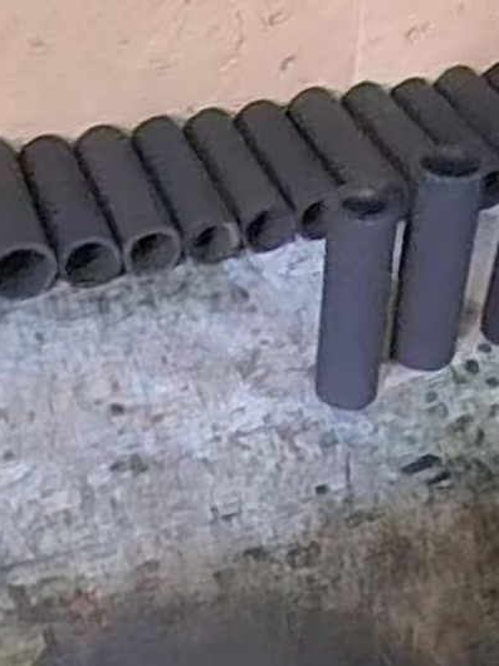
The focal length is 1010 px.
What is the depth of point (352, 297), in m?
0.698
